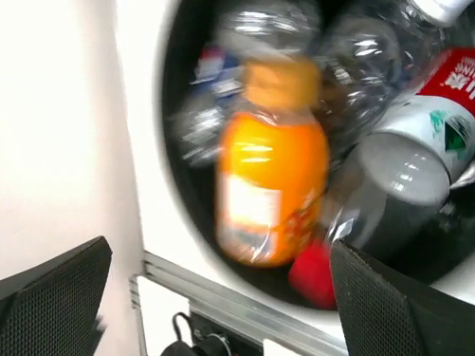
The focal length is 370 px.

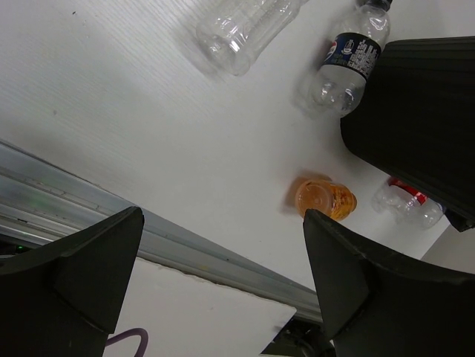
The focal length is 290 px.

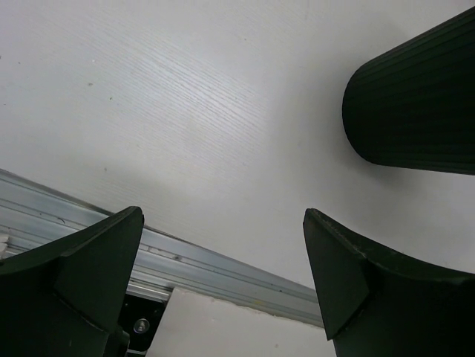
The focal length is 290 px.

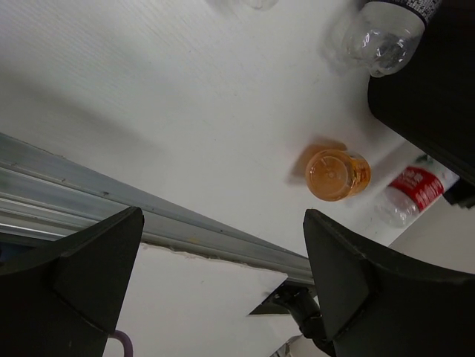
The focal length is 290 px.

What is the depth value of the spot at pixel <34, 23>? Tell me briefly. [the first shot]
Looks like 70.2 cm.
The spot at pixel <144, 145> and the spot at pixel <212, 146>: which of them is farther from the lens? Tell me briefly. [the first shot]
That would be the spot at pixel <144, 145>.
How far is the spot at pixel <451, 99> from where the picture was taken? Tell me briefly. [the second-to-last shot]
It's about 30.3 cm away.
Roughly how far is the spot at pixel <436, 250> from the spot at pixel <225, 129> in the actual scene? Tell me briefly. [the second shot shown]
The distance is about 80.5 cm.
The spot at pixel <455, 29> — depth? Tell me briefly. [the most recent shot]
It's about 27.8 cm away.
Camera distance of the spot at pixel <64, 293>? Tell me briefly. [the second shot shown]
Its depth is about 8.3 cm.
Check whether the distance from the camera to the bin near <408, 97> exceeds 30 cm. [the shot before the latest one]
yes
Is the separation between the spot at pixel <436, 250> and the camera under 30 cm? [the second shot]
no
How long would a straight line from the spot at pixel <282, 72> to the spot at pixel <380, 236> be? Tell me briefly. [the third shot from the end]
Best guess: 45.9 cm.
